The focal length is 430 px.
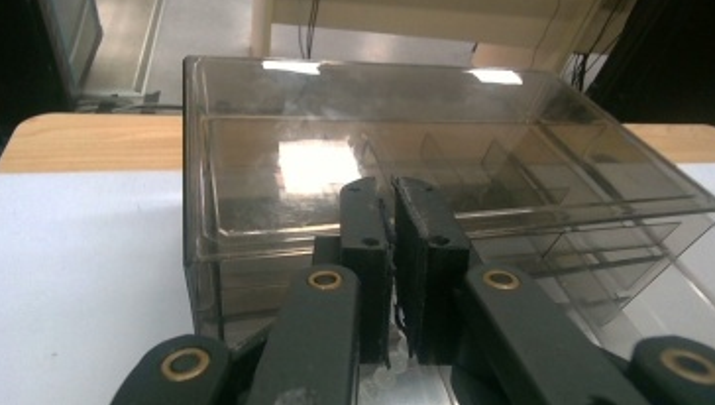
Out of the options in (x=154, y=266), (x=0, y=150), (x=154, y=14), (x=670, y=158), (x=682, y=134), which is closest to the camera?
(x=154, y=266)

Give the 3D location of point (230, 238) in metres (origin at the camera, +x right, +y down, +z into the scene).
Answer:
(-0.039, 0.011, 0.130)

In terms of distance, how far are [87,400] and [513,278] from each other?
0.195 metres

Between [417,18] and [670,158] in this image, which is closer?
[670,158]

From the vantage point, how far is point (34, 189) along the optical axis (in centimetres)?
25.8

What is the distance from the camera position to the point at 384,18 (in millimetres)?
1402

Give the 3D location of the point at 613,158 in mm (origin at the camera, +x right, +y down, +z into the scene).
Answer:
(127, -22, 215)

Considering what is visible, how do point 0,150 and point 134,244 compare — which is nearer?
point 134,244

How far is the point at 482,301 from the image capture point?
0.229ft

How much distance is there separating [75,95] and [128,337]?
138.8cm

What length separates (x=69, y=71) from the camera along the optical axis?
4.075 feet

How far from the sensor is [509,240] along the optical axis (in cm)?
18.2

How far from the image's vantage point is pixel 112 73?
59.37 inches

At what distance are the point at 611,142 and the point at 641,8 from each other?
1.357m

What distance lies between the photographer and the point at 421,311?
0.084 meters

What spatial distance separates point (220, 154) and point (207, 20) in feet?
7.012

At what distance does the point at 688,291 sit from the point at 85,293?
11.89 inches

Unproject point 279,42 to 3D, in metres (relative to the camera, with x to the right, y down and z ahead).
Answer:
(-0.268, -0.549, 1.461)

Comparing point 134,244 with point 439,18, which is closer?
point 134,244

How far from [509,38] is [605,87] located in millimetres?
361

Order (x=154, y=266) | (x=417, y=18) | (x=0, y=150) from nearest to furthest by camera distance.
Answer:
(x=154, y=266), (x=0, y=150), (x=417, y=18)

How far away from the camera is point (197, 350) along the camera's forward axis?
0.199 feet

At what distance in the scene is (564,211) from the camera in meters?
0.178
